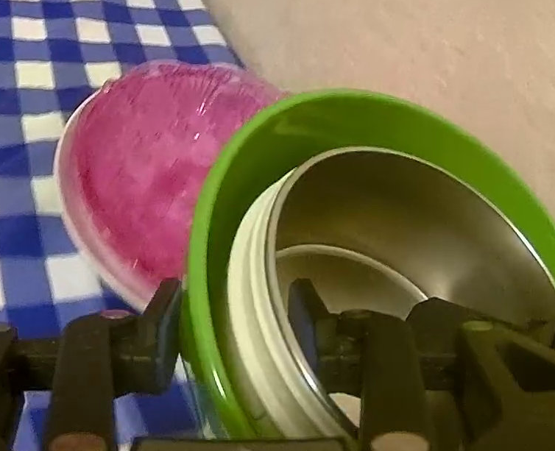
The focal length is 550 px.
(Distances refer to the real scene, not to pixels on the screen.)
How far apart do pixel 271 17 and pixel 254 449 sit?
0.443 meters

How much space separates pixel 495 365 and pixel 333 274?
4.29 inches

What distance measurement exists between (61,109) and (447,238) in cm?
28.1

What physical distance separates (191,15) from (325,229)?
0.375 metres

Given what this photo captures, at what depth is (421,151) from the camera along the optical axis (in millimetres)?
192

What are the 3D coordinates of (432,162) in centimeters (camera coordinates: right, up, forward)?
(5.7, 2.2, 19.3)

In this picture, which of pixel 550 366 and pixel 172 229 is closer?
pixel 550 366

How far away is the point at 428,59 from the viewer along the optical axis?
1.120 feet

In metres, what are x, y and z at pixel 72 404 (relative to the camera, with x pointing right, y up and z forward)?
(-0.028, -0.026, 0.072)

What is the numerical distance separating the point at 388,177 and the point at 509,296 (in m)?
0.062

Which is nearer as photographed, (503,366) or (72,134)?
(503,366)

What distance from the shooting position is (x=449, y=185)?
183 millimetres

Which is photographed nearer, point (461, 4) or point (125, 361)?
point (125, 361)

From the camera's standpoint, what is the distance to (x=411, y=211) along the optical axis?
18.9 centimetres

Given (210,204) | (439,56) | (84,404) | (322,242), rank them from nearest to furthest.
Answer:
(84,404) → (210,204) → (322,242) → (439,56)

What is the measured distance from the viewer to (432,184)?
18.4cm

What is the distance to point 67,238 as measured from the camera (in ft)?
0.992

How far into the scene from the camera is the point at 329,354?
108 mm

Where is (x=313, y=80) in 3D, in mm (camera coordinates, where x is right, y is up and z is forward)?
(29, 116, 429)

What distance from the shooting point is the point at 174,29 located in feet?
1.532

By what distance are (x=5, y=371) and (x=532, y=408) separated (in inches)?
3.20

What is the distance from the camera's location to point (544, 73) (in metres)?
0.280

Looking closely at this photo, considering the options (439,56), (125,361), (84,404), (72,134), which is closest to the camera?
(84,404)
